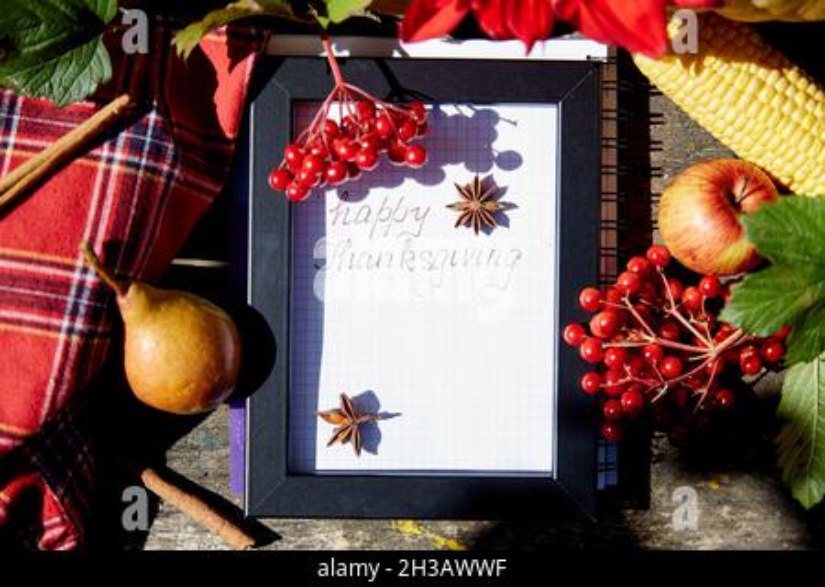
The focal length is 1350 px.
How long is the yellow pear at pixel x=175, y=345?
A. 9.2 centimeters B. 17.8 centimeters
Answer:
A.
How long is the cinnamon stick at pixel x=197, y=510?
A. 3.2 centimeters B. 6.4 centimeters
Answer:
B.
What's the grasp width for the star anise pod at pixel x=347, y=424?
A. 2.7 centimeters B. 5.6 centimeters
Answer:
A.
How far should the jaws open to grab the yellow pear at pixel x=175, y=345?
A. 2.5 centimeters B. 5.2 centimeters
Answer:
B.
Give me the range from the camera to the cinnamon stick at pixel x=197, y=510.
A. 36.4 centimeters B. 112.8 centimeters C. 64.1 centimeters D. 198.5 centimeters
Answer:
C.
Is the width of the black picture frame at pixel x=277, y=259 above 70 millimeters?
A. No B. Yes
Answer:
B.
